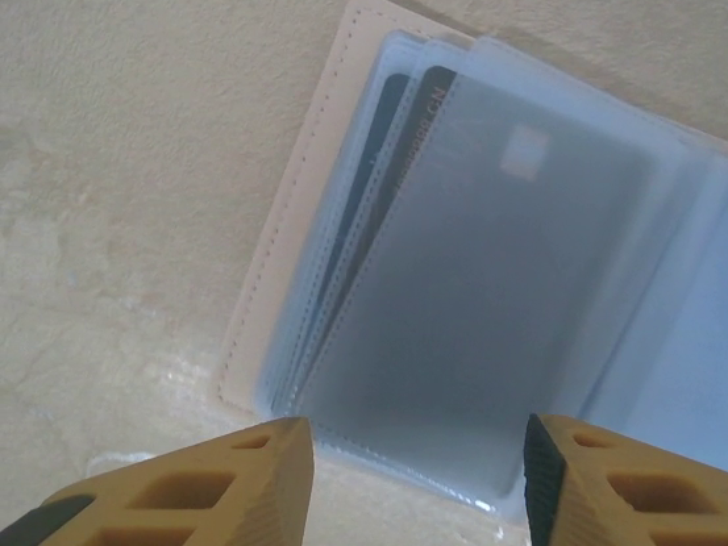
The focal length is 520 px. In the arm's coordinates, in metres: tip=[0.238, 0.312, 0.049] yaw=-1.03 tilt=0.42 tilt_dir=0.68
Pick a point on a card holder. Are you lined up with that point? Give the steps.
Card holder: pixel (292, 217)
Where the gripper would land: (430, 391)
Gap right in the picture ~ -0.035 m
Gap up in the picture ~ 0.041 m
Picture right, in the arm's axes = (cos(yaw), sin(yaw)) = (cos(-1.03), sin(-1.03)) = (0.515, -0.857)
Picture up, in the arm's axes = (-sin(yaw), cos(yaw)) = (0.857, 0.515)
Move = gap right * picture right + gap up * picture up = -0.035 * (0.515, -0.857) + 0.041 * (0.857, 0.515) = (0.017, 0.051) m
New position = tip + move = (0.238, 0.312) + (0.017, 0.051) = (0.255, 0.363) m
Distance to move = sqrt(0.017**2 + 0.051**2) = 0.054 m
Lined up (within 0.02 m)? 0.054 >= 0.02, so no
